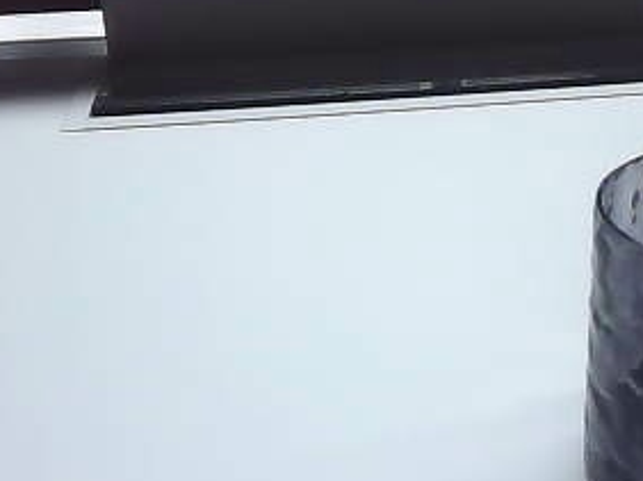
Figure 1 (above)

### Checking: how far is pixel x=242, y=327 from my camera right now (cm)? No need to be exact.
41 cm

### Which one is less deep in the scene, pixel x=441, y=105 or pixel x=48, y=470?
pixel x=48, y=470

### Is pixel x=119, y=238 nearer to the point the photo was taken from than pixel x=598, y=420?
no

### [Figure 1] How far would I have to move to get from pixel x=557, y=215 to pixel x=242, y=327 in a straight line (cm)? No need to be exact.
16 cm

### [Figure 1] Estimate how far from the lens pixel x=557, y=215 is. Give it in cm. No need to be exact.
47 cm

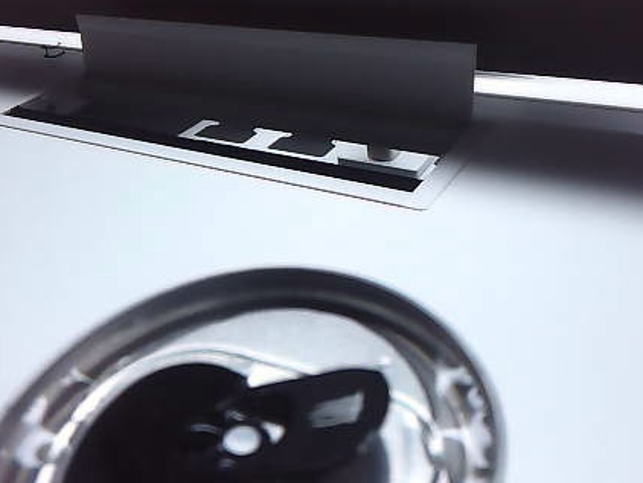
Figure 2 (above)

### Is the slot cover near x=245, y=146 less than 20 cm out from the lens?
no

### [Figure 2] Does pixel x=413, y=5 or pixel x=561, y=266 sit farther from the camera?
pixel x=413, y=5

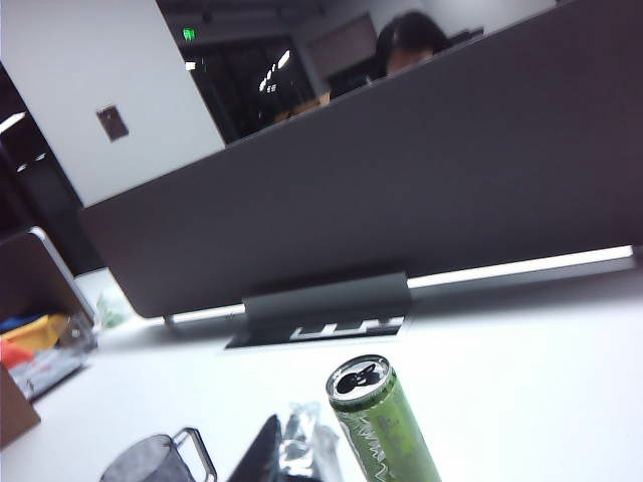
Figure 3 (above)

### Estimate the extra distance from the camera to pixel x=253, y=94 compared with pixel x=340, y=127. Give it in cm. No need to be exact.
378 cm

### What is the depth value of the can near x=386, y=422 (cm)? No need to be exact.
34 cm

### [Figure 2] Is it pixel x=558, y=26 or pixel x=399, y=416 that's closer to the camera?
pixel x=399, y=416

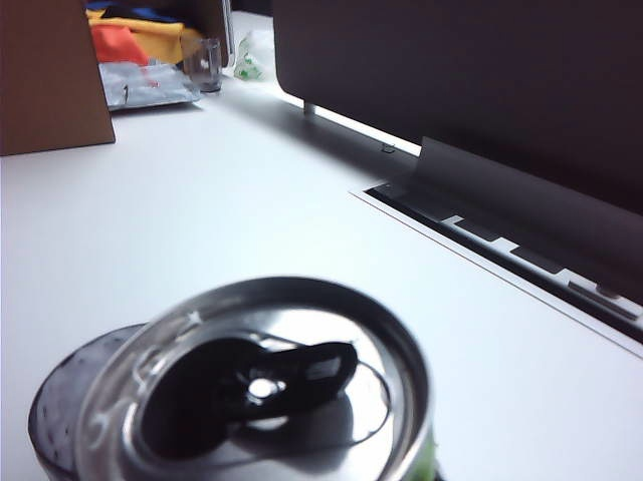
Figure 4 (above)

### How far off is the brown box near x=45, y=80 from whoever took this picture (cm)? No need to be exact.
59 cm

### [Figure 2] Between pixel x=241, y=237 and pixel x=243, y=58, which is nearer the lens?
pixel x=241, y=237

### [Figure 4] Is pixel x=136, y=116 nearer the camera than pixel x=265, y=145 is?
no

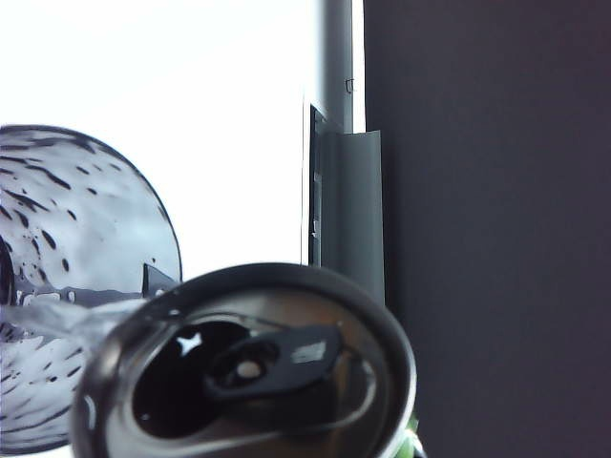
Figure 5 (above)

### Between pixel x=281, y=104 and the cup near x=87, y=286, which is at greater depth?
pixel x=281, y=104

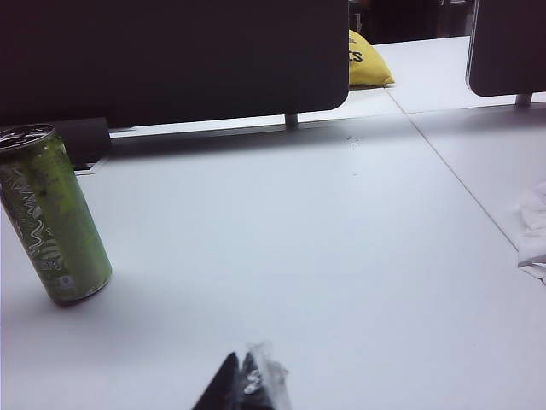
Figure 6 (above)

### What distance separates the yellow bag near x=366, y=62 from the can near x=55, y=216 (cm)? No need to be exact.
75 cm

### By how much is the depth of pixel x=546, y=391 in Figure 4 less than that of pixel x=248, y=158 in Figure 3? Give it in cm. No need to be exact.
48 cm

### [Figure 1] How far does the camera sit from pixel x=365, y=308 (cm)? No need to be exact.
41 cm

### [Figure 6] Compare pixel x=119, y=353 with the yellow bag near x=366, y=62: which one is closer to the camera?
pixel x=119, y=353

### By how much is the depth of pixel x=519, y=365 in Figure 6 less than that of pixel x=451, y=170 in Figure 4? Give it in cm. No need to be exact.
30 cm

